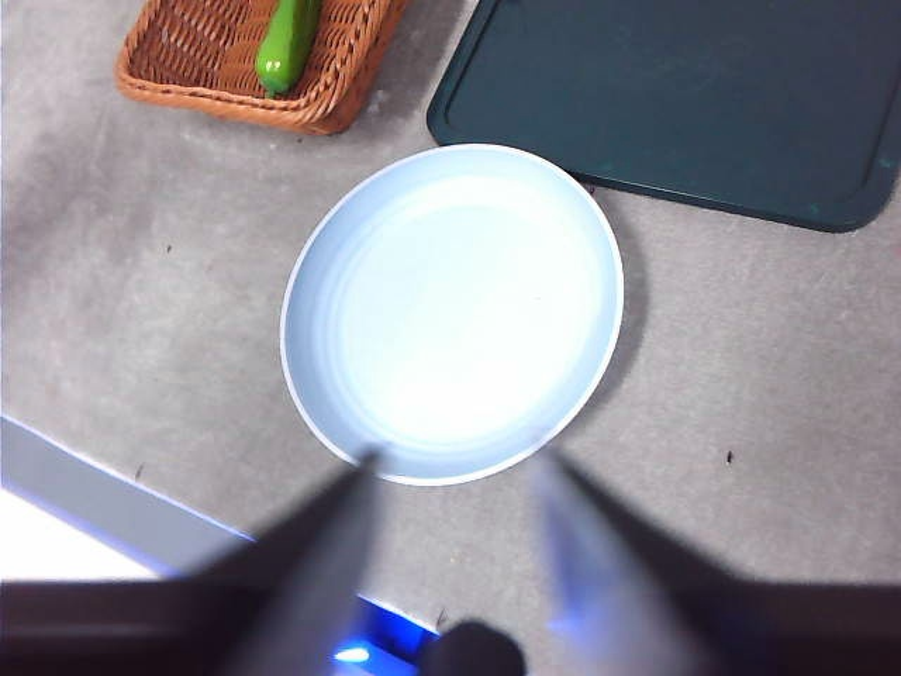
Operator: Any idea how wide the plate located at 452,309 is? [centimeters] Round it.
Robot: Measured across, the plate located at 452,309 comes to 20 centimetres.
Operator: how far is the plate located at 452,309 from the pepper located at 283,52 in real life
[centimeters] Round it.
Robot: As the crow flies, the pepper located at 283,52 to the plate located at 452,309 is 21 centimetres.
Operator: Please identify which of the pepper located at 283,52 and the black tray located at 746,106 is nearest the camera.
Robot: Looking at the pepper located at 283,52 and the black tray located at 746,106, what sits nearer the lens is the black tray.
